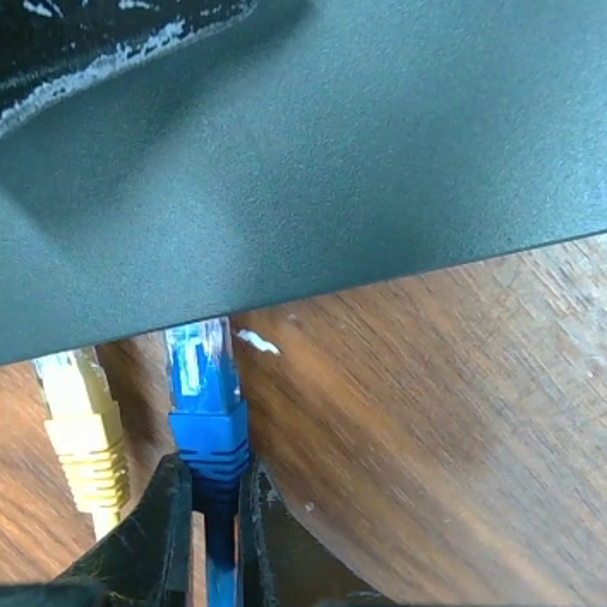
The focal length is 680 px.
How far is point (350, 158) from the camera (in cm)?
9.4
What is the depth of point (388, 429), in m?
0.14
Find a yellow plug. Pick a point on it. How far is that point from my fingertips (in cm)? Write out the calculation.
Where the fingertips would meet: pixel (216, 464), depth ≈ 14.9 cm
Yellow plug: pixel (84, 419), depth ≈ 13.3 cm
Forward = object depth - fingertip depth = 13.3 - 14.9 = -1.6 cm
Right of the fingertips ≈ -2.6 cm
Down from the fingertips ≈ -1.1 cm
Total distance = sqrt(forward^2 + right^2 + down^2) = sqrt((-1.6)^2 + (-2.6)^2 + (-1.1)^2) = 3.2 cm
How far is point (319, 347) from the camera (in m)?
0.14
